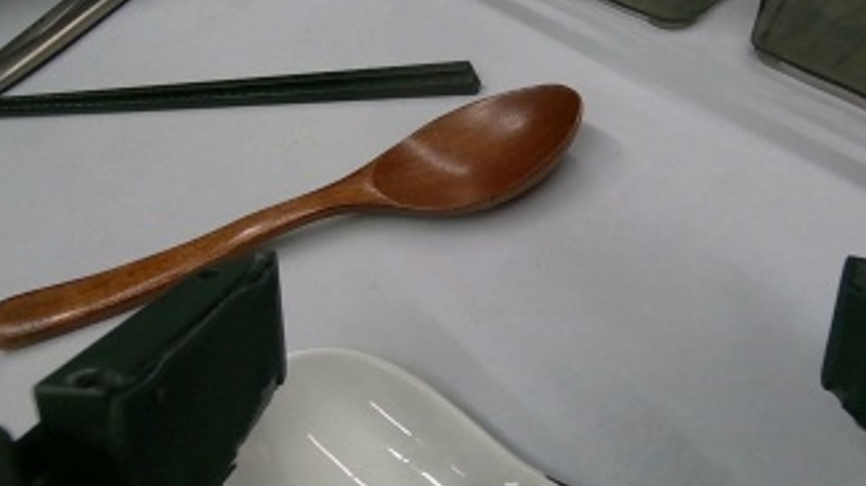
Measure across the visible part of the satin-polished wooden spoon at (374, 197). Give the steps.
Actual size ≈ 17.5 cm
Endpoints: (2, 346), (579, 116)
Apparent size = √((579 − 2)² + (346 − 116)²) = 621 px
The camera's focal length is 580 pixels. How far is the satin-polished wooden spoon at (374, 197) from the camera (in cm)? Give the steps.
Distance = focal length × actual size ÷ apparent size = 580 × 17.5 ÷ 621 = 16.3 cm
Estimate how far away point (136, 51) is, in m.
0.262
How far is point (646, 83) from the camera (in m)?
0.199
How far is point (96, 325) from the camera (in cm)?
16.5
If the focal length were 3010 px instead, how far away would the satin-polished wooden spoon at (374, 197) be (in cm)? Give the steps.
Distance = focal length × actual size ÷ apparent size = 3010 × 17.5 ÷ 621 = 84.8 cm
